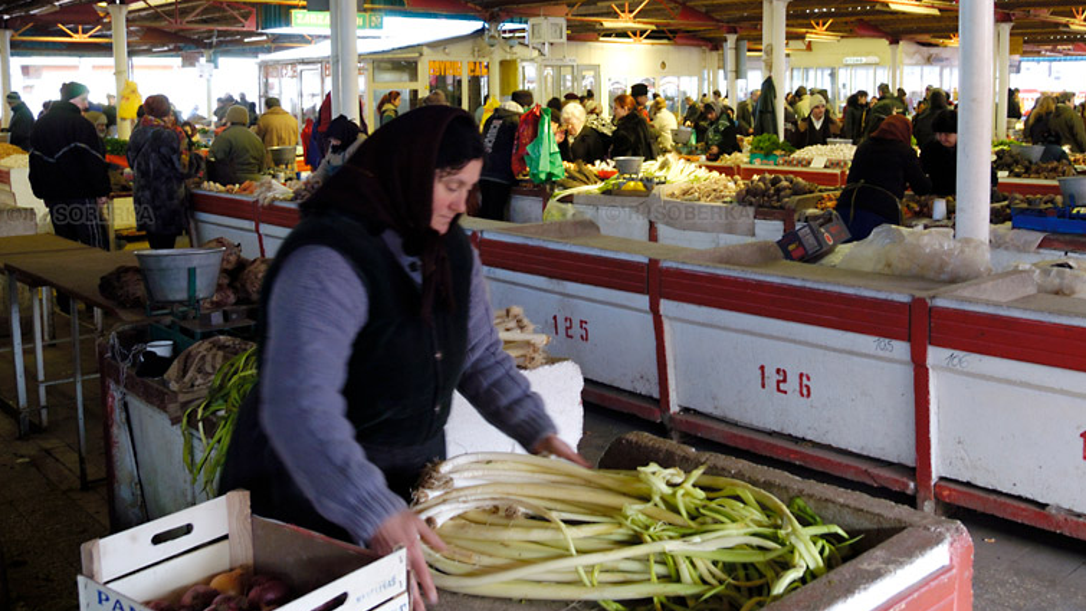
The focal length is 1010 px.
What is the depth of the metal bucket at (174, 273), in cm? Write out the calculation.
Edges: (135, 254), (223, 251)
Real size ~ 38.4 cm
Size in pixels = sqrt((223 - 135)**2 + (254 - 251)**2) = 88 px
Distance from the camera = focal length * real size / size in pixels = 1010 * 38.4 / 88 = 440.7 cm
